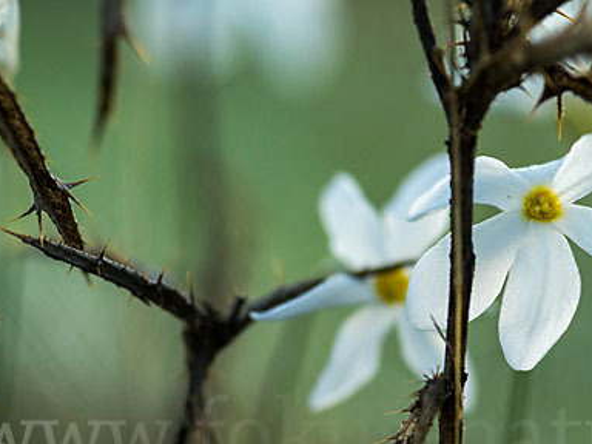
> What does the white flower petal located at 538,298 measure across, in mm? No need to be exact.
About 7 mm.
> Report the depth value at the white flower located at 540,242. (in mm) No need to be exact.
About 129 mm.
> Measure how far the white flower petal located at 538,298 and the white flower located at 540,242 are from each other. (in mm) No need to be exact.
About 6 mm.
